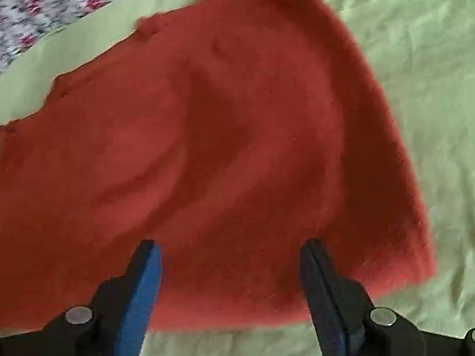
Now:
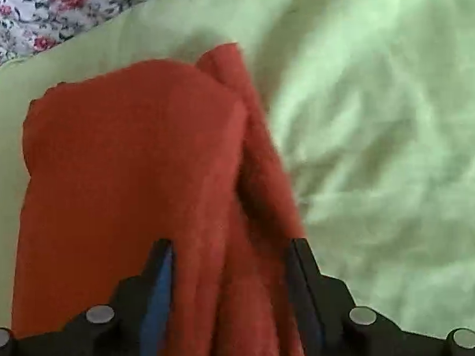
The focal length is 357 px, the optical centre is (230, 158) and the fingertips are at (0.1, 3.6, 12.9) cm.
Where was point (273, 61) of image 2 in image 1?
out of view
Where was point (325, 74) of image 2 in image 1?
out of view
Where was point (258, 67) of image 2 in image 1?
out of view
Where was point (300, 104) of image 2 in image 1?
out of view
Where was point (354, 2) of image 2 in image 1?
out of view
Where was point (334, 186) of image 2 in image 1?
[348, 6]
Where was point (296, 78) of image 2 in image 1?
out of view
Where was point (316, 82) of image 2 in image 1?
out of view
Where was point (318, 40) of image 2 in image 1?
out of view
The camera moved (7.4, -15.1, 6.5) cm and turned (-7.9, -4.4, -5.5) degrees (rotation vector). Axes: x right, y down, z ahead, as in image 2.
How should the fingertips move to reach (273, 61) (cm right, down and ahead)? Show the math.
In image 1: out of view, so can't triangulate
Depth ≈ 17.2 cm
Right of the camera ≈ 2.2 cm
Down from the camera ≈ -4.8 cm
From the fingertips = (right, down, depth) - fingertips = (2.2, -4.8, 17.2) - (0.1, 3.6, 12.9) = (2.1, -8.4, 4.3) cm
Would the fingertips close on that exact spot? no
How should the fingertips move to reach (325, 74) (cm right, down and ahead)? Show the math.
In image 1: out of view, so can't triangulate
Depth ≈ 15.5 cm
Right of the camera ≈ 4.3 cm
Down from the camera ≈ -3.8 cm
From the fingertips = (right, down, depth) - fingertips = (4.3, -3.8, 15.5) - (0.1, 3.6, 12.9) = (4.2, -7.4, 2.6) cm
Would the fingertips close on that exact spot? no
